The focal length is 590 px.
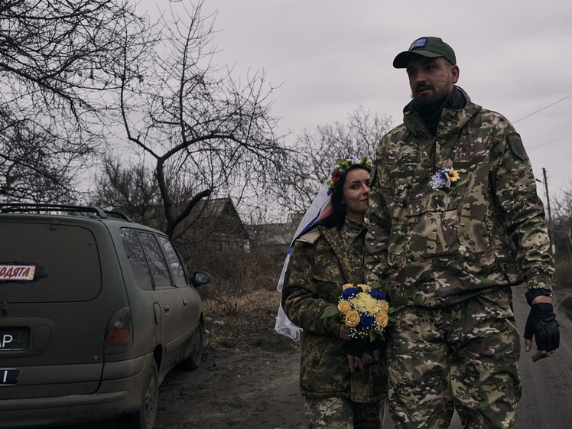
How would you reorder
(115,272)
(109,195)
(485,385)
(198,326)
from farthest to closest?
(109,195) > (198,326) > (115,272) > (485,385)

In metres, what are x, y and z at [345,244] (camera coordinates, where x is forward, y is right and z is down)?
(3.12, 0.31, 0.16)

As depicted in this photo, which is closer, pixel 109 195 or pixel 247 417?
pixel 247 417

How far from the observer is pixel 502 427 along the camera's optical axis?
2.39 metres

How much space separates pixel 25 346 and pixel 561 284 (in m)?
25.4

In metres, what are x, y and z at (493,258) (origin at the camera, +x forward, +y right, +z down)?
(2.56, 0.90, 0.19)

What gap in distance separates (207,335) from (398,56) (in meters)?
7.50

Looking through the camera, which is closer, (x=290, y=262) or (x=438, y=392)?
(x=438, y=392)

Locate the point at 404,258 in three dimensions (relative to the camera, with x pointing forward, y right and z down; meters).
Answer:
(2.70, 0.55, 0.20)

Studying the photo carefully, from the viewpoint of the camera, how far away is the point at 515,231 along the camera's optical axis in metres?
2.57

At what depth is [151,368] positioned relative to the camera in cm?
470

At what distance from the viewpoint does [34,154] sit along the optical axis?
27.3 ft

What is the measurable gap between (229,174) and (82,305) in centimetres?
512

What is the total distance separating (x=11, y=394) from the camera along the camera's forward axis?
12.3 ft

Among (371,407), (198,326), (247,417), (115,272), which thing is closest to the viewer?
(371,407)

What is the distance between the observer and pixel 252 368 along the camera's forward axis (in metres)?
7.57

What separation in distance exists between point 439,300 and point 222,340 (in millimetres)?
7151

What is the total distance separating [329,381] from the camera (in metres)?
2.89

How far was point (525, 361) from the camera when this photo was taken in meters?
7.33

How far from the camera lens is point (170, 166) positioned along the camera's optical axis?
33.1ft

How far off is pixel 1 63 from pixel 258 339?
18.3 ft

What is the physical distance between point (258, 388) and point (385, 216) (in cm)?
408
